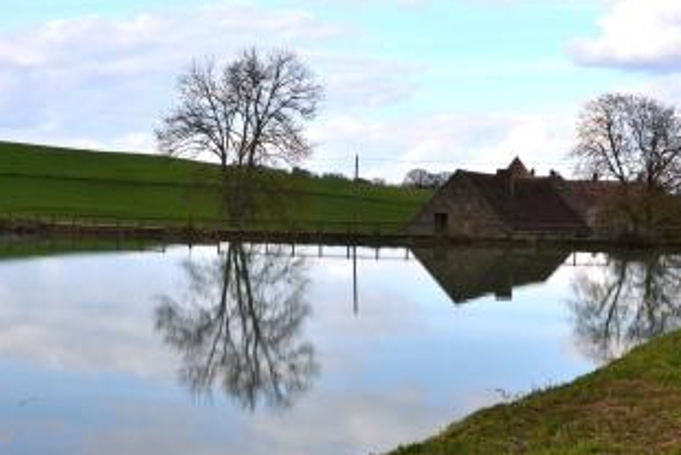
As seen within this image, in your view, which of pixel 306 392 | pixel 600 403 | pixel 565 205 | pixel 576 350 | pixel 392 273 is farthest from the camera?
pixel 565 205

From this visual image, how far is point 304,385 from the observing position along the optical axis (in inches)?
664

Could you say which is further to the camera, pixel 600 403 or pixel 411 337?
pixel 411 337

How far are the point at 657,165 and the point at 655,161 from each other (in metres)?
0.26

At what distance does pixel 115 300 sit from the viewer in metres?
29.2

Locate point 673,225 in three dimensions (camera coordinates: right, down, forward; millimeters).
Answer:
(17366, -112, 60470)

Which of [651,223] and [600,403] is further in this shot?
[651,223]

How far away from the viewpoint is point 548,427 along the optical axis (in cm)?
1110

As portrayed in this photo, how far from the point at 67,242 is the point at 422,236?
63.0ft

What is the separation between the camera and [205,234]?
6183 cm

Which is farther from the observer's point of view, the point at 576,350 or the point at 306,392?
the point at 576,350

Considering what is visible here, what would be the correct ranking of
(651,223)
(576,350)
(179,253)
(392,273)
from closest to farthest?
1. (576,350)
2. (392,273)
3. (179,253)
4. (651,223)

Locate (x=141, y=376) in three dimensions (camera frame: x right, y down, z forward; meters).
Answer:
(-2.96, 2.23, 17.39)

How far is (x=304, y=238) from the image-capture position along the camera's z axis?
62639mm

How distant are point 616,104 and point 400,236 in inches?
553

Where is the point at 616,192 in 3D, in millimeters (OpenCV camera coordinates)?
(15046, -1914, 63320)

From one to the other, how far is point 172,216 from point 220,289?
4202 cm

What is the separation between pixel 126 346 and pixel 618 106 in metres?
48.4

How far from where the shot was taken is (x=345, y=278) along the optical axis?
40.0 metres

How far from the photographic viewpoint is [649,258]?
52418 millimetres

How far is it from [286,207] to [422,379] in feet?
159

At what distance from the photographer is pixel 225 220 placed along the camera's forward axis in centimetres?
6746

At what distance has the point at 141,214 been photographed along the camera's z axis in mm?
76089
